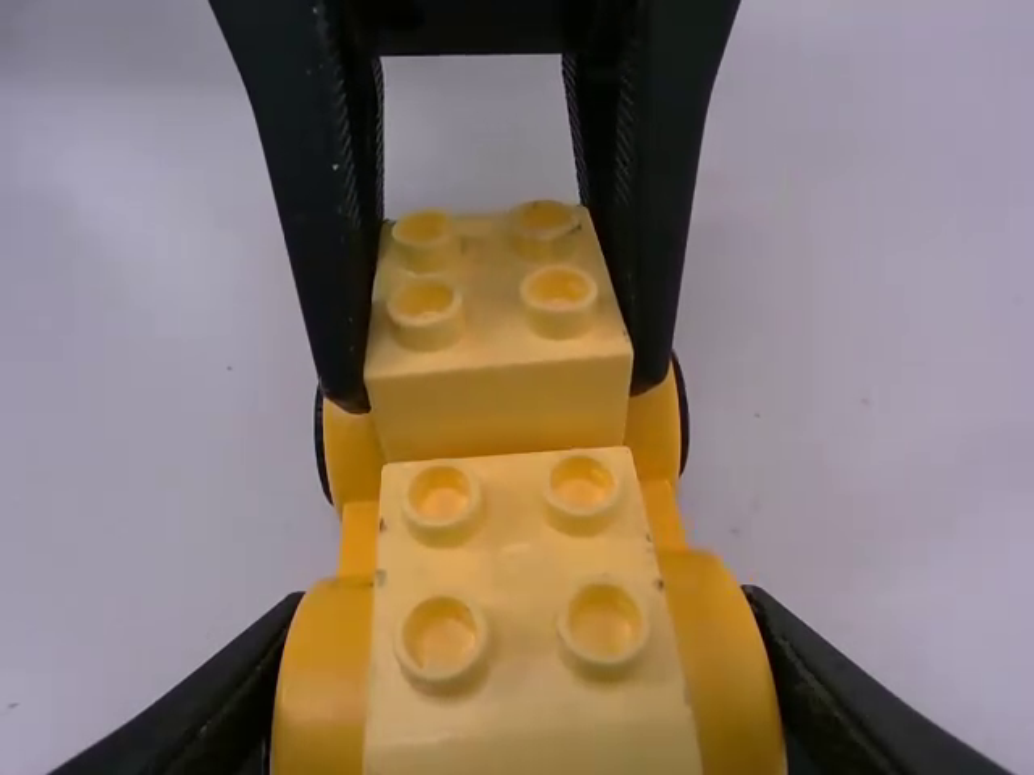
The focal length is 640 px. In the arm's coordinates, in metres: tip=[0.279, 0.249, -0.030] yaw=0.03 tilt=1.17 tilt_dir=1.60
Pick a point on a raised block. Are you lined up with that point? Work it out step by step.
Raised block: pixel (501, 339)
Going straight down, the gripper lands at: (523, 627)
Error right in the picture: about -0.001 m
Error up in the picture: about 0.025 m
Picture right, in the arm's axes = (cos(yaw), sin(yaw)) = (cos(0.03), sin(0.03)) = (1.000, 0.030)
Picture up, in the arm's axes = (-sin(yaw), cos(yaw)) = (-0.030, 1.000)
Move = error right * picture right + error up * picture up = -0.001 * (1.000, 0.030) + 0.025 * (-0.030, 1.000) = (-0.002, 0.025) m
New position = tip + move = (0.279, 0.249) + (-0.002, 0.025) = (0.277, 0.274) m
Length of the move = sqrt((-0.002)^2 + 0.025^2) = 0.025 m
Lined up (within 0.02 m)? 0.025 >= 0.02, so no
